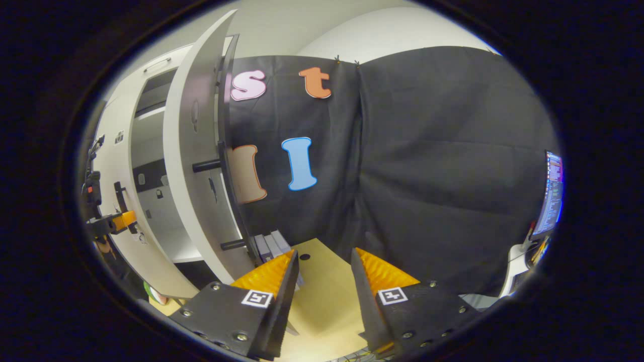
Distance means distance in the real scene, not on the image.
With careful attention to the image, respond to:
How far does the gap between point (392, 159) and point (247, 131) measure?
65.8cm

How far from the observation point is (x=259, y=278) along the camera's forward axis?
0.288 ft

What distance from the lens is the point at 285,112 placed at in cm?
66.7

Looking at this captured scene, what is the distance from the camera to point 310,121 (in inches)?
28.56

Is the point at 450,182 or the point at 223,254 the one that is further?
the point at 450,182

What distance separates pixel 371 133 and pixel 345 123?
0.142 metres

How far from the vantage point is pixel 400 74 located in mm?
511

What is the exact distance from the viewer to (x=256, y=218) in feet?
2.300

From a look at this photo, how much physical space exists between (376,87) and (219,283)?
3.000 feet

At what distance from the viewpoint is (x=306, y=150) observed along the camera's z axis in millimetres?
742

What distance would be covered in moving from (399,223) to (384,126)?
53.0 cm

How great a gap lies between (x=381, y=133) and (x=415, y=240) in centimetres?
59.6

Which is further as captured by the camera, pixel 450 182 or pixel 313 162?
pixel 313 162

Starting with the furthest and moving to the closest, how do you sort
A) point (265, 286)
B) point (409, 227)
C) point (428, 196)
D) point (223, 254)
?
point (409, 227)
point (428, 196)
point (223, 254)
point (265, 286)

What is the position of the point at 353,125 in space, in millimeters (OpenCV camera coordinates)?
(160, -352, 784)

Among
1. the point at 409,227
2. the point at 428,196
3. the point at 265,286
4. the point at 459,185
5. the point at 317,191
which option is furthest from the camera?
the point at 317,191

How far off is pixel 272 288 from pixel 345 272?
2.064ft

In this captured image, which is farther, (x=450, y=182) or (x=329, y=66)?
(x=329, y=66)

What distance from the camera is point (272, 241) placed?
52.1 cm

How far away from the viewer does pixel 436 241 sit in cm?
53.9

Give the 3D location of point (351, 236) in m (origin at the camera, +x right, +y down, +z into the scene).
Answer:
(0.189, 0.387, 1.006)

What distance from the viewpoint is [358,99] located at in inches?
29.27

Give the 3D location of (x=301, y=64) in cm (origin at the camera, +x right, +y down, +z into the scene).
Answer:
(-12.0, -75.6, 64.7)
